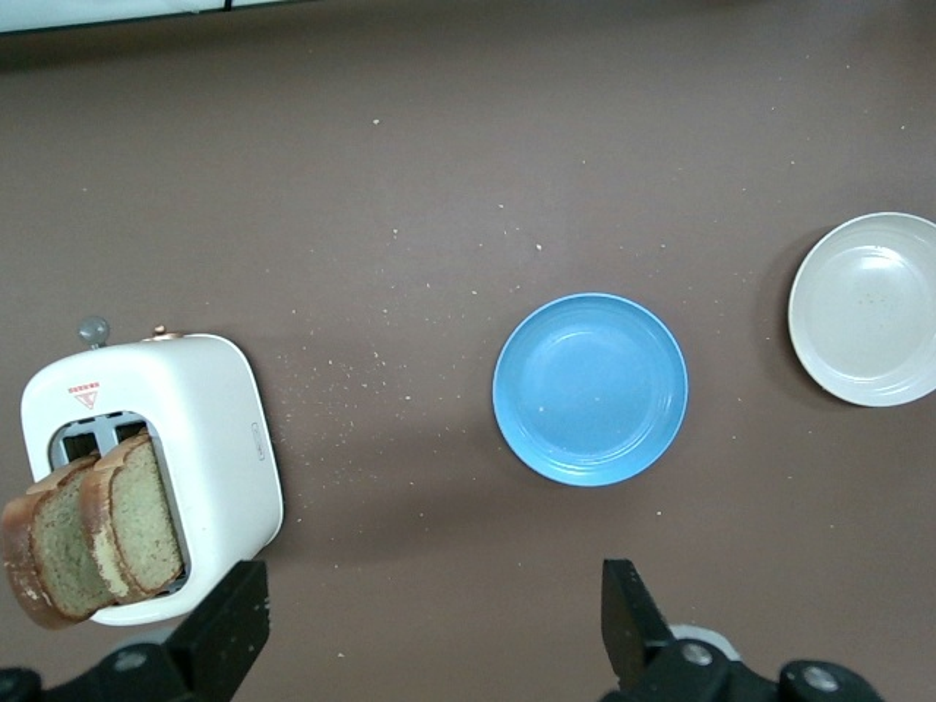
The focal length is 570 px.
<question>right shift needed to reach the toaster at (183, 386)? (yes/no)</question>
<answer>No.</answer>
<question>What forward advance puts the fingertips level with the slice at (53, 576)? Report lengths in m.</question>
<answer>0.202 m.</answer>
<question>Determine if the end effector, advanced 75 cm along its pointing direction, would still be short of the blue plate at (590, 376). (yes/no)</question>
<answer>No.</answer>
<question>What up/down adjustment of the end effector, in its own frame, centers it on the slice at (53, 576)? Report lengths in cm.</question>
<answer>10.2 cm down.</answer>
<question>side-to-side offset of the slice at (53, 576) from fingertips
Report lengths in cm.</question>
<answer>27.0 cm left.</answer>
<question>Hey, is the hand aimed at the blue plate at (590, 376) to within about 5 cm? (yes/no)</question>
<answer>No.</answer>
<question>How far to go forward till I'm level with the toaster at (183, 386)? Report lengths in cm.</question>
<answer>28.5 cm.</answer>
